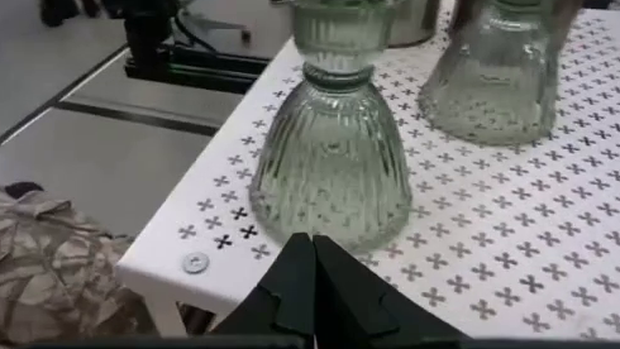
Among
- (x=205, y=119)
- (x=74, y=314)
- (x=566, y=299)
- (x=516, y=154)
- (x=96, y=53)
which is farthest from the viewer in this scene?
(x=96, y=53)

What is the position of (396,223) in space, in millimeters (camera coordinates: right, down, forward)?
(33, 19, 161)

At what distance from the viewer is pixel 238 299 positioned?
14.0cm

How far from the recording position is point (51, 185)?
1635mm

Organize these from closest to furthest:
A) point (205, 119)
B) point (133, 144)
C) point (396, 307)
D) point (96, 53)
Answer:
point (396, 307), point (133, 144), point (205, 119), point (96, 53)

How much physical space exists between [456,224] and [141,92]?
7.520 feet

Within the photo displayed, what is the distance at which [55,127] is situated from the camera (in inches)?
76.76

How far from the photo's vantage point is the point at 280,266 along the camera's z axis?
0.275ft

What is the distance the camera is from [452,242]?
161 mm

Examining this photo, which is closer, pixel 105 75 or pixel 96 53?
pixel 105 75

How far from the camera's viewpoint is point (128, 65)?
0.569 metres

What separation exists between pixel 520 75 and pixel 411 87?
0.057 meters

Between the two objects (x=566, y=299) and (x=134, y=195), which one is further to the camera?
(x=134, y=195)

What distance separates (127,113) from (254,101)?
2.042 meters

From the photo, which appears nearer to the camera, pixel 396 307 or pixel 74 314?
pixel 396 307

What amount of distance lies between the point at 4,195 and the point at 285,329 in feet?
2.359

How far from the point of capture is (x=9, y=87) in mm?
2245

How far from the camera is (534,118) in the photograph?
21.1cm

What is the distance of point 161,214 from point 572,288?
15.5cm

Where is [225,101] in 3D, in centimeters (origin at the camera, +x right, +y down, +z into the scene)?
(-43.9, -37.6, 210.9)

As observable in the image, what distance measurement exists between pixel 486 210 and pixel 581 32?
0.683 feet

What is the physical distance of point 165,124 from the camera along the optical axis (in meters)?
1.965

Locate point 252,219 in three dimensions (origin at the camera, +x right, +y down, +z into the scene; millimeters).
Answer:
(-24, 19, 168)
